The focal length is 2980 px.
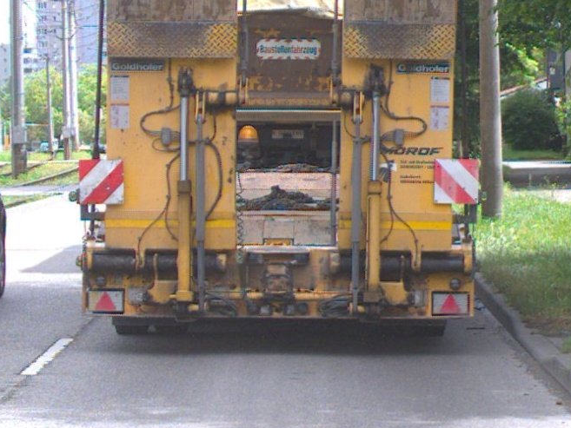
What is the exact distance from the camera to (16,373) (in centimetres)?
1837

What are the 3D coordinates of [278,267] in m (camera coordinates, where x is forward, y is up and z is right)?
(18.84, -0.34, -0.04)

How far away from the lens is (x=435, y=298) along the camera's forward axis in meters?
18.8

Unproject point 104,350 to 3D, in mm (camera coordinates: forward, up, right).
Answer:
(19951, -907, -1209)

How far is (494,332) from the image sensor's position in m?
22.0

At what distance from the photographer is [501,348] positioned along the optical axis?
804 inches

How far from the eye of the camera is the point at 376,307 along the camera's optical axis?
61.2ft

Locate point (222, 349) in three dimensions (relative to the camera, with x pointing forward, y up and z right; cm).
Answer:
(2013, -91, -42)

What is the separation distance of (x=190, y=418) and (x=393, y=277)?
10.7 feet

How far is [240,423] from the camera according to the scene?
15.3 m

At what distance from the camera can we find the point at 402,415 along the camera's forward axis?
623 inches

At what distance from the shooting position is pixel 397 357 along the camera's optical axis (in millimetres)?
19899

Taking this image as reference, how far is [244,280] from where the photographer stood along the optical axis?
18.7 meters

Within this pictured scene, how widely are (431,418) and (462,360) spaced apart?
377 cm
